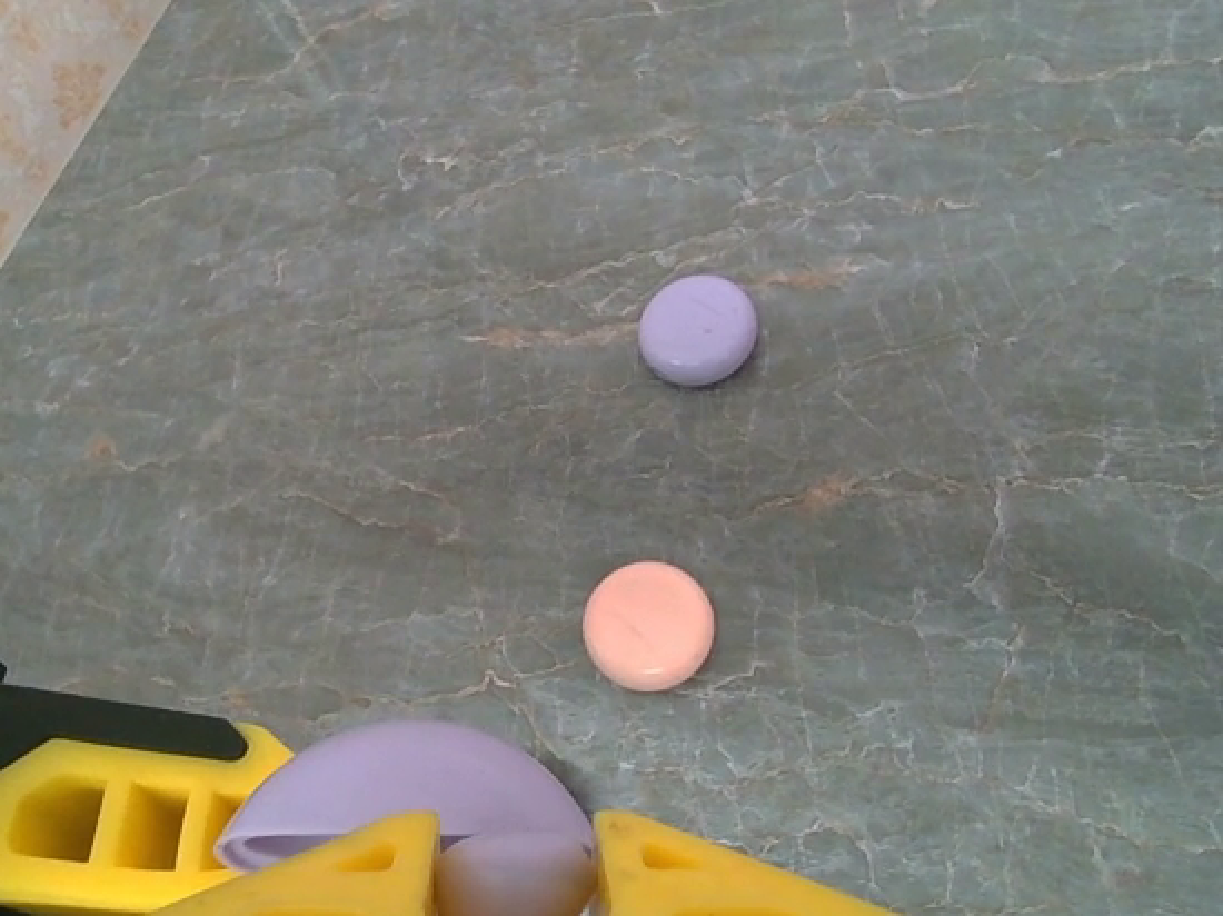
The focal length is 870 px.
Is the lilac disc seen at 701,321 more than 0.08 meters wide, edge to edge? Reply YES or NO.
NO

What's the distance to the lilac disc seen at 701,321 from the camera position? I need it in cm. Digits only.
36.2

